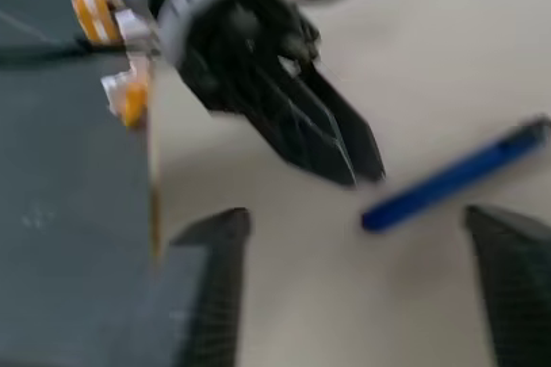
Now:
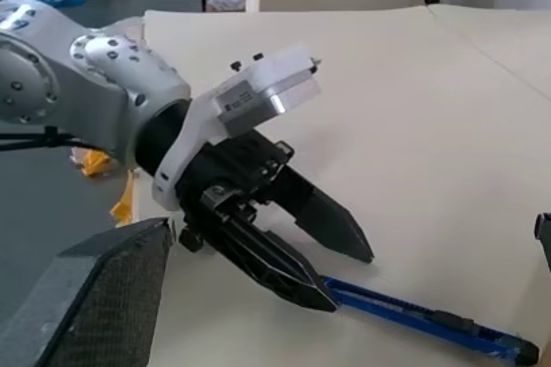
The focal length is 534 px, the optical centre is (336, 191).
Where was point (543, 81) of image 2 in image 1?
out of view
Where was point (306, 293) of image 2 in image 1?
moved
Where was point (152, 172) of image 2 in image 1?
moved
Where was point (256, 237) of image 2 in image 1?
moved
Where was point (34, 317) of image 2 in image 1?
on the gripper
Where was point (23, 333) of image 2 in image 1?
on the gripper
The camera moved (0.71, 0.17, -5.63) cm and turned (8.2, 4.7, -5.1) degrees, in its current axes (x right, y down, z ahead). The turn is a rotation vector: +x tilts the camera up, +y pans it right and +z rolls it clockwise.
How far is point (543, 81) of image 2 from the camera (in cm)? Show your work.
Match in image 1: out of view, so can't triangulate
Estimated depth ≈ 61.8 cm
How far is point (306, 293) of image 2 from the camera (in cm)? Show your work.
Match in image 1: it moved, so can't triangulate
Estimated depth ≈ 27.5 cm
